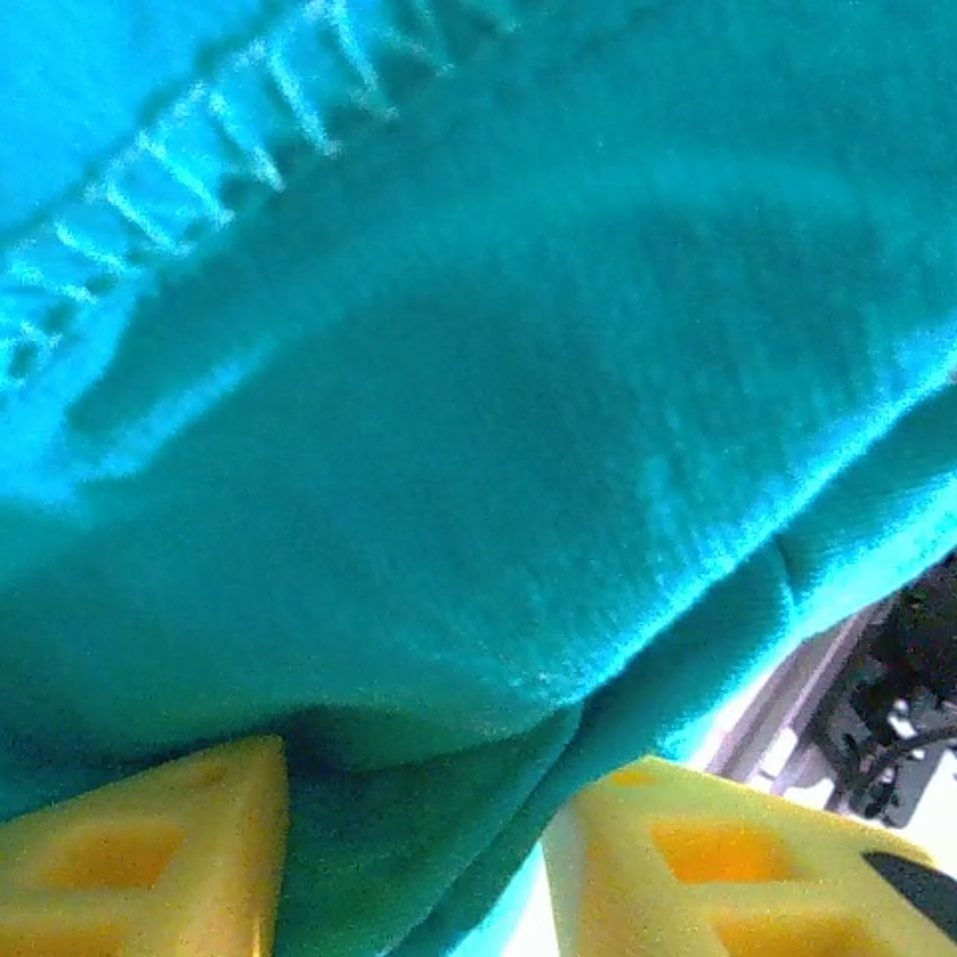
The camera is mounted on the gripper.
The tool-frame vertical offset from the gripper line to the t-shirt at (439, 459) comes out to 5.0 centimeters up.
